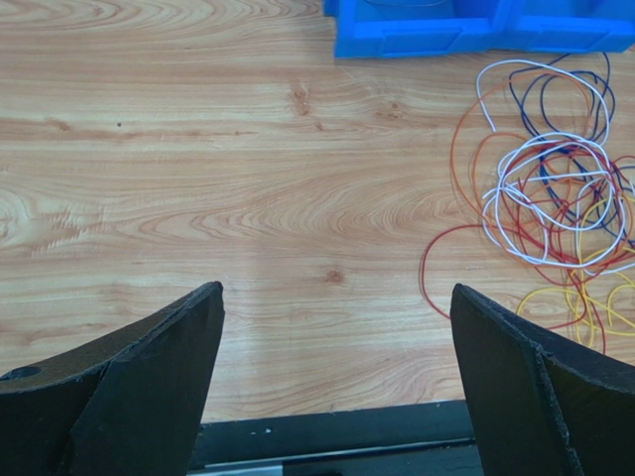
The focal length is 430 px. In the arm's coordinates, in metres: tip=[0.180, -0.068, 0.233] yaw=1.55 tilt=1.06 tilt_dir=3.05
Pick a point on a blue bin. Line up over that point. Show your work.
Blue bin: pixel (387, 29)
Going straight down, the gripper lands at: (301, 307)
Gap right in the picture ≈ 0.063 m
Gap up in the picture ≈ 0.237 m
Picture right, in the arm's axes = (cos(yaw), sin(yaw)) = (cos(1.55), sin(1.55)) = (0.021, 1.000)
Picture up, in the arm's axes = (-sin(yaw), cos(yaw)) = (-1.000, 0.021)
Move = gap right × picture right + gap up × picture up = 0.063 × (0.021, 1.000) + 0.237 × (-1.000, 0.021) = (-0.236, 0.068) m
Target = tip + move = (0.180, -0.068) + (-0.236, 0.068) = (-0.056, 0.000) m
Length of the move = √((-0.236)² + 0.068²) = 0.246 m
Lined up before moving (within 0.02 m)? 0.246 ≥ 0.02, so no
